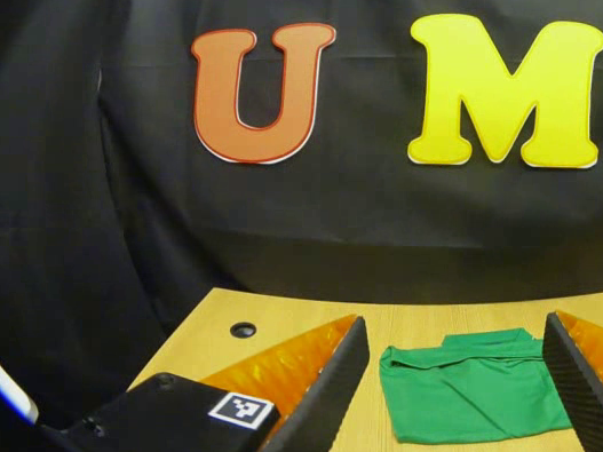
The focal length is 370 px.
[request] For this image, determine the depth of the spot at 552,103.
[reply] 17.3 inches
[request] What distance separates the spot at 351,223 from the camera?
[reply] 25.1 inches
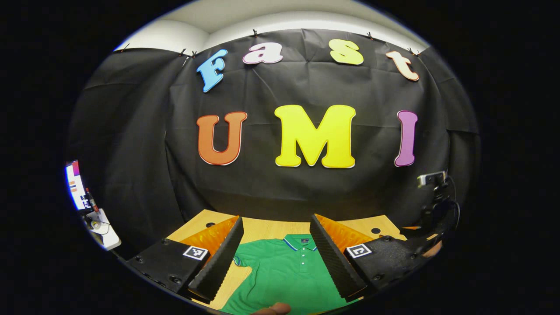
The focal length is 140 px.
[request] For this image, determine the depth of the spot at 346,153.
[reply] 20.3 inches
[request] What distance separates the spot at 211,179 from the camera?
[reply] 25.1 inches
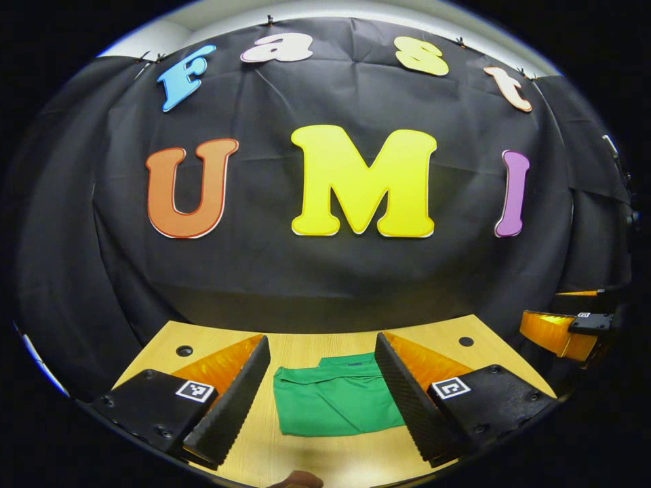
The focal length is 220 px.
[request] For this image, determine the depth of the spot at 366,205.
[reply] 18.7 inches
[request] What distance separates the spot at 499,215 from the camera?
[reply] 18.1 inches
